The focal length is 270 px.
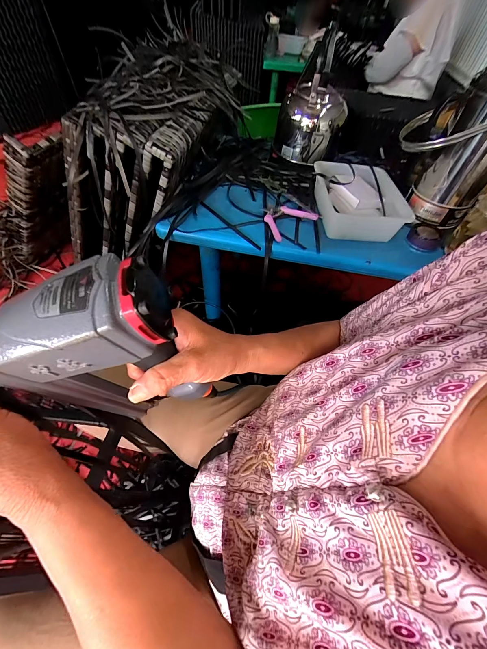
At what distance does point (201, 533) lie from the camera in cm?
34.6

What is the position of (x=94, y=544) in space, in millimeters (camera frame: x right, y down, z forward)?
(-106, 156, 190)

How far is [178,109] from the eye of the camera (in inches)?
26.10

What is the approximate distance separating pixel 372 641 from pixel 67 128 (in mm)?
927

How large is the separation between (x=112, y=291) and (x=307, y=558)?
0.21 meters

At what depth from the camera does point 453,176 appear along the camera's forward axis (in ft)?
2.15

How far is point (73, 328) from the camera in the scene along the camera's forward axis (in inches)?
5.86

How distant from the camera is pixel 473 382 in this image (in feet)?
0.48

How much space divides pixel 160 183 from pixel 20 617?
0.73 meters

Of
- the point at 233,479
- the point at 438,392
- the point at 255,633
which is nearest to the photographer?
the point at 438,392

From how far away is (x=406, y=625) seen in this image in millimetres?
123

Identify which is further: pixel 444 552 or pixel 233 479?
pixel 233 479

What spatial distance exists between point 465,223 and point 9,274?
1.55 metres

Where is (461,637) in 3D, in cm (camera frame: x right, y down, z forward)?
(8.7, 12.4, 10.7)

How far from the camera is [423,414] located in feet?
0.52

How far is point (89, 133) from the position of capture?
614 millimetres

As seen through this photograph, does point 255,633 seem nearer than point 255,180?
Yes

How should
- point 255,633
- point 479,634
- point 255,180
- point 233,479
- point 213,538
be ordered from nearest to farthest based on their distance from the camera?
point 479,634, point 255,633, point 233,479, point 213,538, point 255,180

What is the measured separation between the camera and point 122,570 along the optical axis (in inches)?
7.52

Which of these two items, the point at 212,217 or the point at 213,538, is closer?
the point at 213,538

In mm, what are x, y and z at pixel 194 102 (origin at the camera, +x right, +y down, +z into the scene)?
(-130, -585, 707)

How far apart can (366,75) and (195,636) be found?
76.02 inches

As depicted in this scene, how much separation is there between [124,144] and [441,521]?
768 millimetres
